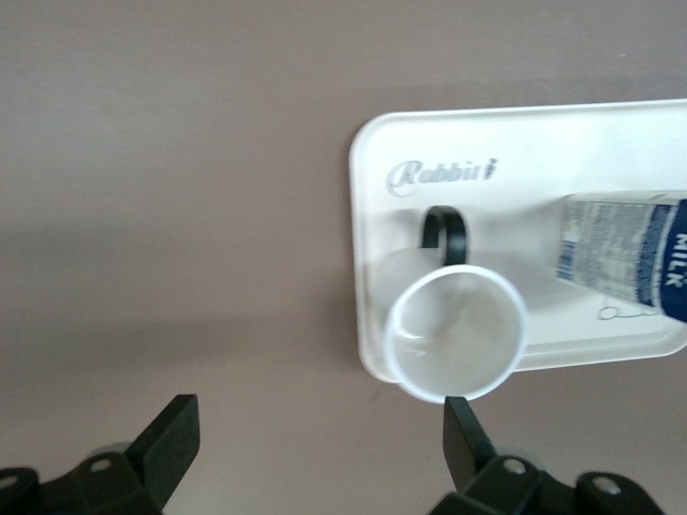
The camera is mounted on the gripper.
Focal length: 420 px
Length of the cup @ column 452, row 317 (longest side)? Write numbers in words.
twelve centimetres
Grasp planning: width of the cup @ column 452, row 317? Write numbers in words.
nine centimetres
